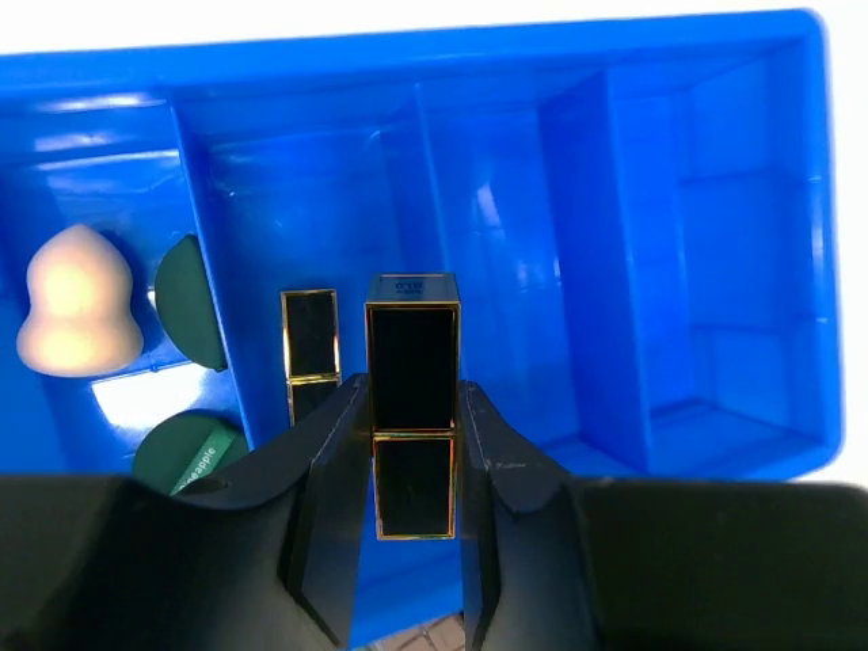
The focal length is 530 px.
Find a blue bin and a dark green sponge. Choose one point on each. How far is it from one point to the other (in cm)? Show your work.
Blue bin: at (619, 182), depth: about 22.0 cm
Dark green sponge: at (185, 305), depth: about 21.5 cm
Offset across the image: about 18.5 cm
Depth offset = 22.0 - 21.5 = 0.5 cm
Distance = sqrt(offset across the image^2 + depth offset^2) = sqrt(18.5^2 + 0.5^2) = 18.5 cm
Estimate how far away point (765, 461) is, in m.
0.238
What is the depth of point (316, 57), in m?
0.156
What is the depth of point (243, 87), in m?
0.159
